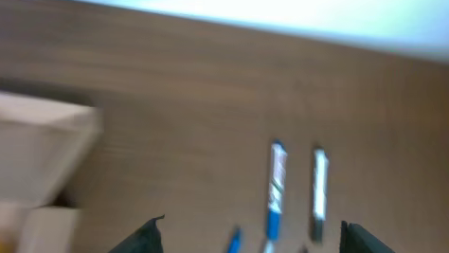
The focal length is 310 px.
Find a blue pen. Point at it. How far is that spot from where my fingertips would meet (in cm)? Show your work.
Where the fingertips would meet: at (252, 237), depth ≈ 9.5 cm
Blue pen: at (278, 150), depth ≈ 46.9 cm
Ahead = object depth − fingertip depth = 46.9 − 9.5 = 37.4 cm
Right of the fingertips ≈ 3.8 cm
Down from the fingertips ≈ 0.4 cm
Total distance = √(ahead² + right² + down²) = √(37.4² + 3.8² + 0.4²) = 37.6 cm
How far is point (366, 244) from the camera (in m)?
0.076
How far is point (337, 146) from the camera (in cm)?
49.4
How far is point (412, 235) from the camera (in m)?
0.471
